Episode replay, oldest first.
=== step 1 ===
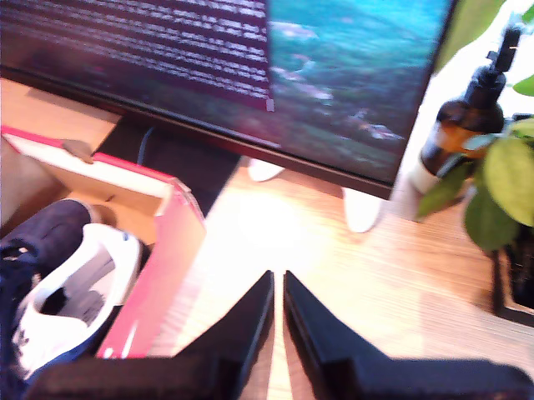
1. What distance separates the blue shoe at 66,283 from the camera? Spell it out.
Thirty-three centimetres.
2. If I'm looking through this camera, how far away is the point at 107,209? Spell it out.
Forty-five centimetres.
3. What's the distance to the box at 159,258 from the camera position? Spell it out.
Thirty-three centimetres.
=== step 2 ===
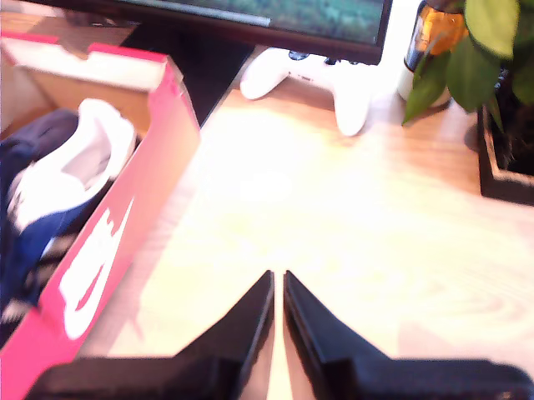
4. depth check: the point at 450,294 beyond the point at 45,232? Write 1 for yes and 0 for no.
1
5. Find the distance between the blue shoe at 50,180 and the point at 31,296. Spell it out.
Nine centimetres.
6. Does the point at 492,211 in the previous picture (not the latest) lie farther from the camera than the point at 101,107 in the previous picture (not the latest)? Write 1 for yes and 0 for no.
0
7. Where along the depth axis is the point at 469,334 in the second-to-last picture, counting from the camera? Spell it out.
Thirty-five centimetres.
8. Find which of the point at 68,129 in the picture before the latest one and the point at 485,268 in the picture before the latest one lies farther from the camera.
The point at 68,129 in the picture before the latest one.
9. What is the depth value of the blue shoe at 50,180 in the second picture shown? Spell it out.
Thirty centimetres.
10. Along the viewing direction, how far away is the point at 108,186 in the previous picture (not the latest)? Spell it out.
Forty centimetres.
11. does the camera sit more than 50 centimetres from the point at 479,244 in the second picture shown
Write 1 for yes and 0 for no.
0
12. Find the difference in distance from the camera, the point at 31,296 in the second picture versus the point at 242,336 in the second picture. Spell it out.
Seventeen centimetres.
